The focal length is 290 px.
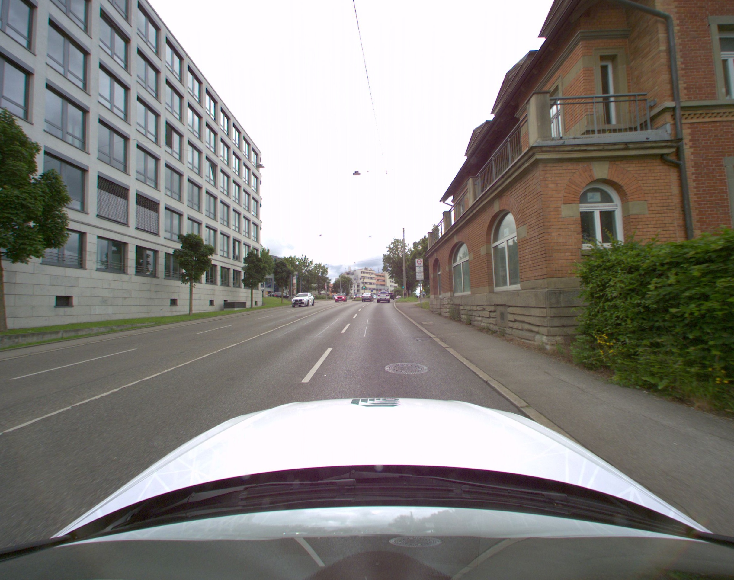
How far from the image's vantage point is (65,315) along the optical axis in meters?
15.4

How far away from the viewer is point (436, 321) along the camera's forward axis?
1330 centimetres

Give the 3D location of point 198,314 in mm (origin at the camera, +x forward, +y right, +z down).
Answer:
(22684, -12886, 1858)

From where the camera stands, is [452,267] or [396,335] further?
[452,267]

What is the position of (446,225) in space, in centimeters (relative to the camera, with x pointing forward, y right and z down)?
(1539, 421, -337)

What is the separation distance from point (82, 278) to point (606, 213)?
23317 mm

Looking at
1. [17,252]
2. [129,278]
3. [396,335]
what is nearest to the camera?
[396,335]

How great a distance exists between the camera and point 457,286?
47.3 ft

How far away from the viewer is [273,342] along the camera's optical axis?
9.01 metres

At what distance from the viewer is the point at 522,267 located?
7.39 metres

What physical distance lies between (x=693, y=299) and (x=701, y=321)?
27 centimetres

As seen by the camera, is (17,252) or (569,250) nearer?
(569,250)

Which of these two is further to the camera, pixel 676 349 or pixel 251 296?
pixel 251 296

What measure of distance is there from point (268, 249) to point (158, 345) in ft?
232

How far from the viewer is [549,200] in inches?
256

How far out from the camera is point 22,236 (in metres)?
10.9

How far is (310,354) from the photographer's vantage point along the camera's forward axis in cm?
707

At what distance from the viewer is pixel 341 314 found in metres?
19.8

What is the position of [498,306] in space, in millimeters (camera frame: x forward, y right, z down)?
(8912, 4052, 481)

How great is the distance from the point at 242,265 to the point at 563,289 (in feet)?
116

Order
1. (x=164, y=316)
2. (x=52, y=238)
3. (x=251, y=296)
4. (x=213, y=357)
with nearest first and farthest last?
(x=213, y=357), (x=52, y=238), (x=164, y=316), (x=251, y=296)

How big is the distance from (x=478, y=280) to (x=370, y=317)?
7400 mm

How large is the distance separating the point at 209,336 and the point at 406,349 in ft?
25.1
